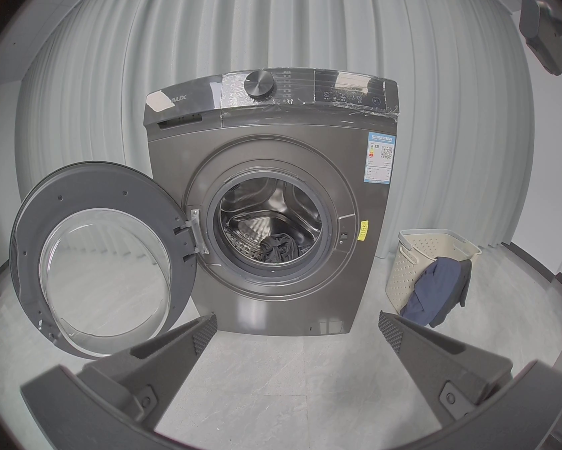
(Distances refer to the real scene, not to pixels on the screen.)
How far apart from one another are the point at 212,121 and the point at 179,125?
0.282 feet

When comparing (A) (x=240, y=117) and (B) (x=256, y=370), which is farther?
(B) (x=256, y=370)

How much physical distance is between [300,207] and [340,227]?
0.302 metres

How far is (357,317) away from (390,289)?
0.230 m

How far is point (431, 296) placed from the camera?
0.442m

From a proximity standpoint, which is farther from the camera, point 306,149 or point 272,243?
point 272,243

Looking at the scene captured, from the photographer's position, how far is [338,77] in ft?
0.890

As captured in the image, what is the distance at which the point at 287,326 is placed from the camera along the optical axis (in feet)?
1.873

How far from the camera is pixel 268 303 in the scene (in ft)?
1.716

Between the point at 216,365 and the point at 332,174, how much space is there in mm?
724

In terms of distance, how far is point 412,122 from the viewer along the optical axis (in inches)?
26.59

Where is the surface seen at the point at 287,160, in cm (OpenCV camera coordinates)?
(1.3, -13.9, 35.8)

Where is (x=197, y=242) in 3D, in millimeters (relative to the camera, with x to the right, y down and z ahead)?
(-232, 47, 456)

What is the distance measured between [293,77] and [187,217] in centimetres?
40.9

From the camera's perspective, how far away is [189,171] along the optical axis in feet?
1.230

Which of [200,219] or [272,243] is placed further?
[272,243]

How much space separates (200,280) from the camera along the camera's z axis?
509mm

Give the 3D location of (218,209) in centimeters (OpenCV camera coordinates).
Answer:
(-16.5, -4.0, 44.5)

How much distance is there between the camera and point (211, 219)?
0.424 meters

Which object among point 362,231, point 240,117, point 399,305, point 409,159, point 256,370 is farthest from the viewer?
point 409,159

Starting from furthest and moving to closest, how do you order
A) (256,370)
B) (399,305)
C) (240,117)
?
(399,305)
(256,370)
(240,117)

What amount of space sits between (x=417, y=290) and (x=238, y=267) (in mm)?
618

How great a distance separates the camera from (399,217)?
983 mm
